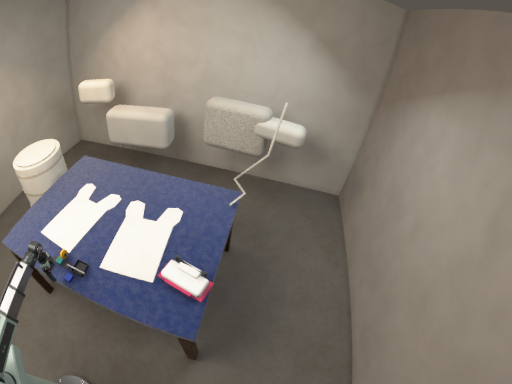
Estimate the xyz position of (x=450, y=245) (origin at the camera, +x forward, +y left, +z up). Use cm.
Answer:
(101.1, -107.2, -29.5)

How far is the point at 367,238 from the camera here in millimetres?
2116

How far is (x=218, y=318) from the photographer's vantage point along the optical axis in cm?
179.7

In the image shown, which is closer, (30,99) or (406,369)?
(406,369)

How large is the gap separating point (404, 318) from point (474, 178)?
95.5 centimetres

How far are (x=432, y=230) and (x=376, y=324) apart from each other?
84.3 centimetres

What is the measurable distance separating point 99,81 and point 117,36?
697 millimetres

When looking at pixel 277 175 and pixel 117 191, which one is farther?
pixel 277 175

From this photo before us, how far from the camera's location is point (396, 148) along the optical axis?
1.88 m

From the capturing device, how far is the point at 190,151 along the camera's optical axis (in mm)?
3280

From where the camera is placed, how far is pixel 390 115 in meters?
2.08

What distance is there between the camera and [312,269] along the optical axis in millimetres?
2322

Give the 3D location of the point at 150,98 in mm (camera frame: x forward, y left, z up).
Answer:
(2841, 1399, 1240)

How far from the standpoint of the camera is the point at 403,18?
1.75 metres

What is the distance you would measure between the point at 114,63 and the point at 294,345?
150.43 inches

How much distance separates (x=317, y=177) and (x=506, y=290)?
2.74 meters

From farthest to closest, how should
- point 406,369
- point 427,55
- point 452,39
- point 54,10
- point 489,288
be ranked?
point 54,10 → point 427,55 → point 452,39 → point 406,369 → point 489,288

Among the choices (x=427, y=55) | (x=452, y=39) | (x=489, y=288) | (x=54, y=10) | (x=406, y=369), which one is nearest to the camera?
(x=489, y=288)

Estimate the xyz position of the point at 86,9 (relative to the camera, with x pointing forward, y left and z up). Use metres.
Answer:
(2.037, 2.300, 2.476)

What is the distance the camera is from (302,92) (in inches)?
99.89

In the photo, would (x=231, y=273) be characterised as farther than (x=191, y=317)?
Yes

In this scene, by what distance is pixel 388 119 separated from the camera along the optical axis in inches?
83.19

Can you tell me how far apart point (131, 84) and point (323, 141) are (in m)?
2.64
